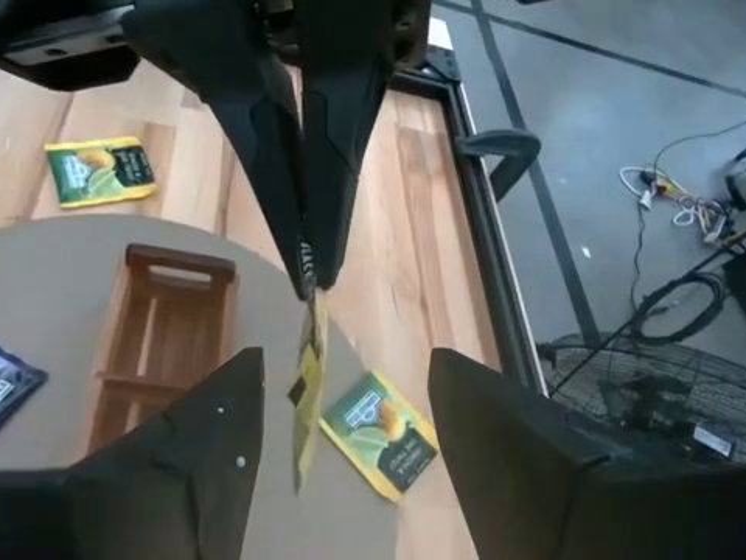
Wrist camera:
Which half of the photo, right or left, would you crop off to get rid of the part of the wooden tray located at x=165, y=343? -> Left
If the hand sits mid-frame, which side of it, left or right, has less room to spare because of the yellow-green packet located at x=100, y=168? -> Left
